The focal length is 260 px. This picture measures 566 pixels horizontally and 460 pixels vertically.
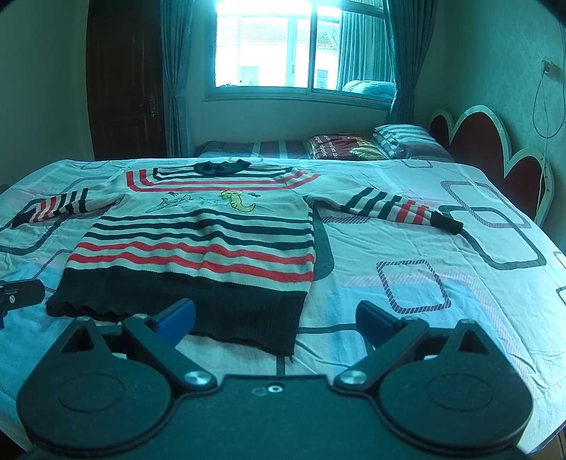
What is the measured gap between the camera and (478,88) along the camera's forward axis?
124.3 cm

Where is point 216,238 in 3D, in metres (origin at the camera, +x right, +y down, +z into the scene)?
(-0.102, -0.008, 0.429)

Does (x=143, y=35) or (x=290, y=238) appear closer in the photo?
(x=290, y=238)

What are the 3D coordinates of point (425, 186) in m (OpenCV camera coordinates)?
(0.429, -0.164, 0.666)

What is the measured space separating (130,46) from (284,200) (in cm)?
219.5

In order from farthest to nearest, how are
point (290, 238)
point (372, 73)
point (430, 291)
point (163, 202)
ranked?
point (372, 73) → point (163, 202) → point (290, 238) → point (430, 291)

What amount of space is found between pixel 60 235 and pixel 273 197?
494mm

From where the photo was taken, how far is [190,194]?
1.921 ft

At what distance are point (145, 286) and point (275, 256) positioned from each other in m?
0.203

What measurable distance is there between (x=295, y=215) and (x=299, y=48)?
202.0 cm

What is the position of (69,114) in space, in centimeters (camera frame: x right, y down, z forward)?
(-178.0, -109.4, 150.0)

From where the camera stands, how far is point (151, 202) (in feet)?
1.796

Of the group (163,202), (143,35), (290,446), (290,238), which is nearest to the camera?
(290,446)

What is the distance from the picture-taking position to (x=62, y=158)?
1562 mm

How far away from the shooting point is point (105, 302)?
30.0 cm

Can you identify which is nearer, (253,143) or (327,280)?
(327,280)

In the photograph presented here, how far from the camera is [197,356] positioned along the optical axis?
26.4cm

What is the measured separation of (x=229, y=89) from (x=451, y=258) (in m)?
2.033

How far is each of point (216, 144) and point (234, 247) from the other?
1765 millimetres

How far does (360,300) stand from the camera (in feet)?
1.123

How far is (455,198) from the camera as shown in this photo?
61.4 centimetres

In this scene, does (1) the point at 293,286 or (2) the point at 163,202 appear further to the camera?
(2) the point at 163,202

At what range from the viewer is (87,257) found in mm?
377
